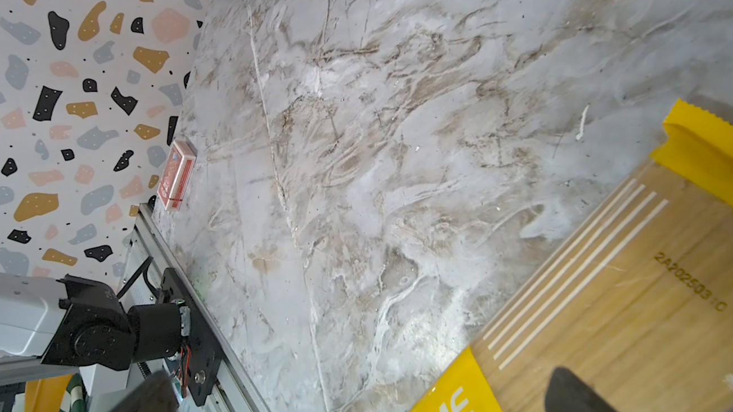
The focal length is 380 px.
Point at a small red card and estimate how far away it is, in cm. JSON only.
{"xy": [176, 176], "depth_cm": 57.0}
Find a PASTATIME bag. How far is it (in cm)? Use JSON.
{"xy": [647, 306], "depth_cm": 15.5}
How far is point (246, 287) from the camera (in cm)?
41.9
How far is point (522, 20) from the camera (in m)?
0.242
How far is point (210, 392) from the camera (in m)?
0.435
